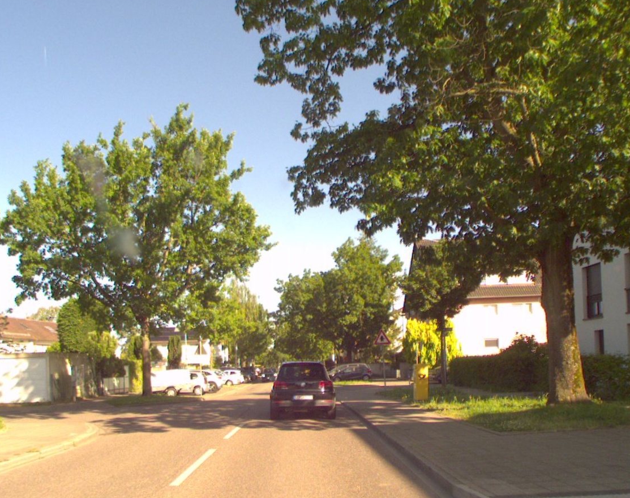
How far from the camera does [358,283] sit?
52.2m

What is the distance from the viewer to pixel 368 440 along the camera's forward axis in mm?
10153

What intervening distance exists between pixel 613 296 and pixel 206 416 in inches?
690

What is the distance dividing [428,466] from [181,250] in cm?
2345

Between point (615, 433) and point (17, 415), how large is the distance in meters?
18.8

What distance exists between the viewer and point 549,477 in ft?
19.5

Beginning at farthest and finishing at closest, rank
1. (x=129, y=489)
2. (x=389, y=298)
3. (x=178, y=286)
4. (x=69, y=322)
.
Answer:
(x=389, y=298), (x=69, y=322), (x=178, y=286), (x=129, y=489)

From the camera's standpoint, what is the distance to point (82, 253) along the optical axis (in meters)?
24.3

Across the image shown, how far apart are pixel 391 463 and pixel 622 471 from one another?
2.99 m

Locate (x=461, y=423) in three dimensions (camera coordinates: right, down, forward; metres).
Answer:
(3.16, 3.75, 11.73)

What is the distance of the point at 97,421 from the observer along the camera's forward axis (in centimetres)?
1578

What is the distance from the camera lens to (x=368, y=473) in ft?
22.9

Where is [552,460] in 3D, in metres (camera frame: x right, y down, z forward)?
(3.03, 2.68, 6.89)

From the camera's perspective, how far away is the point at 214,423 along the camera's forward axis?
45.4 ft

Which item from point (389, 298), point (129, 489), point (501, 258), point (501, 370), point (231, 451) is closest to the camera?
point (129, 489)

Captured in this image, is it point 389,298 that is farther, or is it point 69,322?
point 389,298

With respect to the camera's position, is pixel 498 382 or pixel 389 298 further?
pixel 389 298

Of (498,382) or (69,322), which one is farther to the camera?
(69,322)

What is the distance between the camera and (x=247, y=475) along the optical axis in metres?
6.94

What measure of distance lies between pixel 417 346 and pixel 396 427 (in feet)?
101

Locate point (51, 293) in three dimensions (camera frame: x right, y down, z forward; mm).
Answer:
(-12661, 2076, 25528)

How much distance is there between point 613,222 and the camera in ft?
40.7

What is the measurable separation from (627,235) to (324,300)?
47.4m
